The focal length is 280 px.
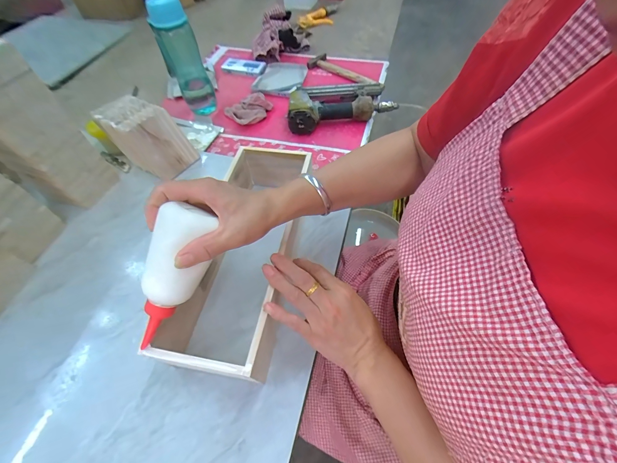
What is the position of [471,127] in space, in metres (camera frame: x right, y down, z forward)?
(0.138, -0.088, 0.234)

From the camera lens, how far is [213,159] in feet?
1.959

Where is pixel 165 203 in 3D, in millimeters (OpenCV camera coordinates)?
(-140, -27, 271)

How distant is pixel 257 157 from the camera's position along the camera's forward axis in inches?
19.12

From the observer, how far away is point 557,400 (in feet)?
0.430

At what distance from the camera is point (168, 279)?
27.2cm

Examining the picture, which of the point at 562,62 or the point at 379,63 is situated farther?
the point at 379,63

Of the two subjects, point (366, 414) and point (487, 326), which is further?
point (366, 414)

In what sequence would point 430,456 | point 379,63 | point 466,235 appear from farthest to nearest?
1. point 379,63
2. point 430,456
3. point 466,235

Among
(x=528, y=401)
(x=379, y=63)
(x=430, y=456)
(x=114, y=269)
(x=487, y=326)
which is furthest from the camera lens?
(x=379, y=63)

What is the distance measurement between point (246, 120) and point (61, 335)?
21.35 inches

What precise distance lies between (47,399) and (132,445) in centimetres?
13.2

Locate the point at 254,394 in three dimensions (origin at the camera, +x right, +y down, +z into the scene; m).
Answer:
(-0.068, 0.204, 0.345)

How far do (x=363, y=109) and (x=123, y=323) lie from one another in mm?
612

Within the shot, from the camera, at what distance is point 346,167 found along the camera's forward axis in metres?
0.337

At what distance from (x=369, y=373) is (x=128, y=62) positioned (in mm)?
1086

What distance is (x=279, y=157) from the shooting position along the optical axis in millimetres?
475

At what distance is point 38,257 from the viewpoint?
45.5cm

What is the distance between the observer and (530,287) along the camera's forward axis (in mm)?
152

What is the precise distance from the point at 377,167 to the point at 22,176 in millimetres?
611

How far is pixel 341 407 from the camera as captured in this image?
404mm

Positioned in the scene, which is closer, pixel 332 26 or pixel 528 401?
pixel 528 401
